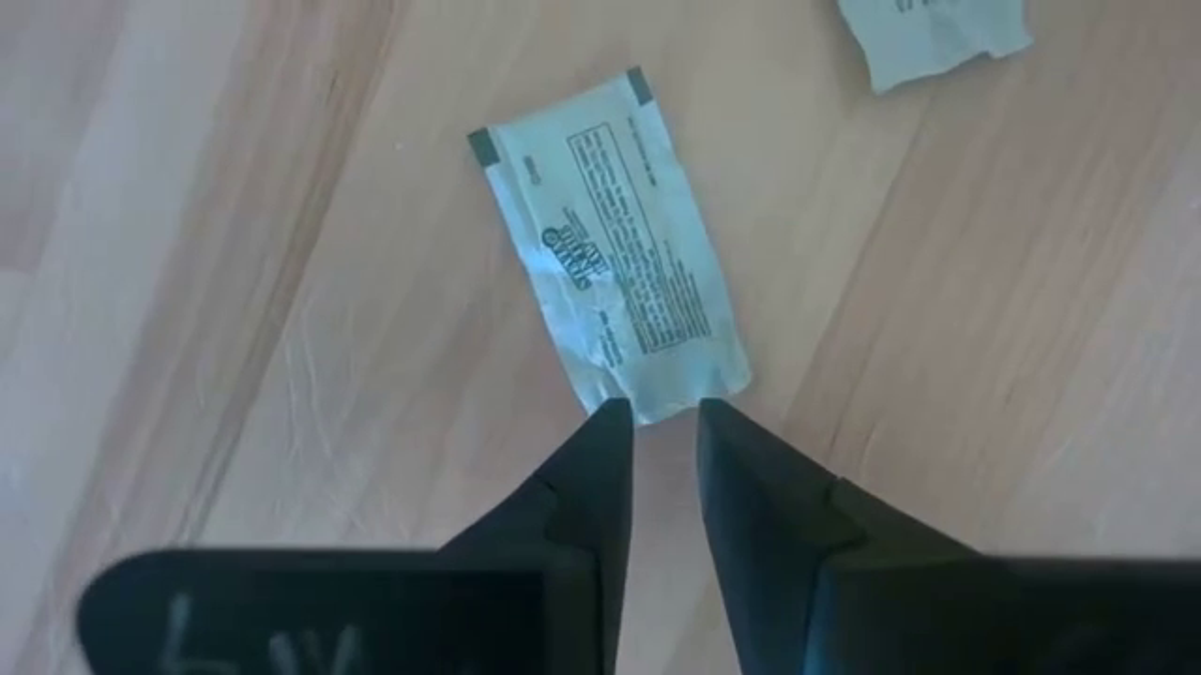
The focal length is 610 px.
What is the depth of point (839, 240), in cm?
11.3
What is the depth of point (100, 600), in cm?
3.4
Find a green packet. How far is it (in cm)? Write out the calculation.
Position in the image: (582, 165)
Edges: (556, 106), (678, 410)
Span in pixels = √((678 - 556)² + (410 - 106)²) = 328 px
Physical span ≈ 6.0 cm
Depth = focal length × physical span / span in pixels = 610 × 6.0 / 328 = 11.2 cm
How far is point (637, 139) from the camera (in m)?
0.110
